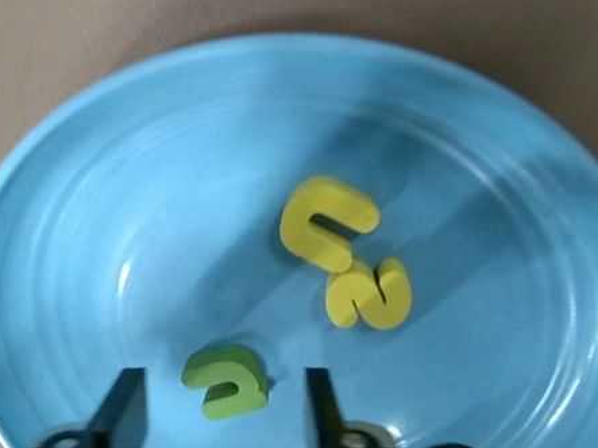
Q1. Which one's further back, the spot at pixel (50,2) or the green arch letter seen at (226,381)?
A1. The green arch letter seen at (226,381)

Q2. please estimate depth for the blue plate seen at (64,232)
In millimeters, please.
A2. Roughly 148mm

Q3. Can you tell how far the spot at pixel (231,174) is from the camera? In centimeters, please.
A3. Roughly 14.1cm

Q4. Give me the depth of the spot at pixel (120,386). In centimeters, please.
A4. Roughly 14.4cm

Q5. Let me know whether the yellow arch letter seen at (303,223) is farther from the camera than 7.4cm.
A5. Yes

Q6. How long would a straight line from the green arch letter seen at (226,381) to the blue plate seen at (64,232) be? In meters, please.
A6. Roughly 0.071m

